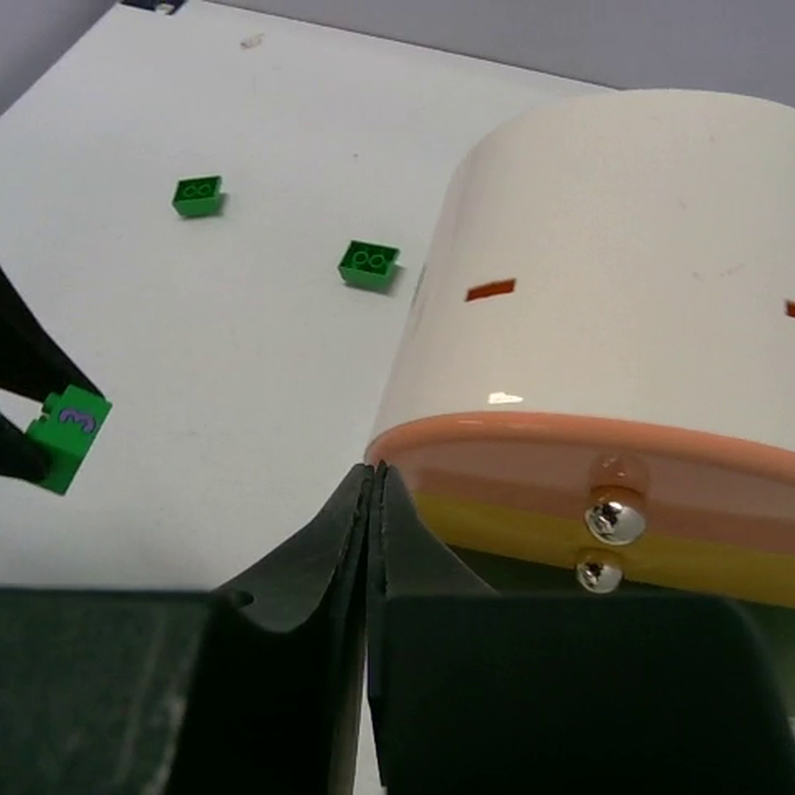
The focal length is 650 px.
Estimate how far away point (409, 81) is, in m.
0.687
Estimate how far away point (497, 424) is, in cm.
22.6
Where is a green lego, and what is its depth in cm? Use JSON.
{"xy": [70, 421], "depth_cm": 26.0}
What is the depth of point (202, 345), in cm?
58.7
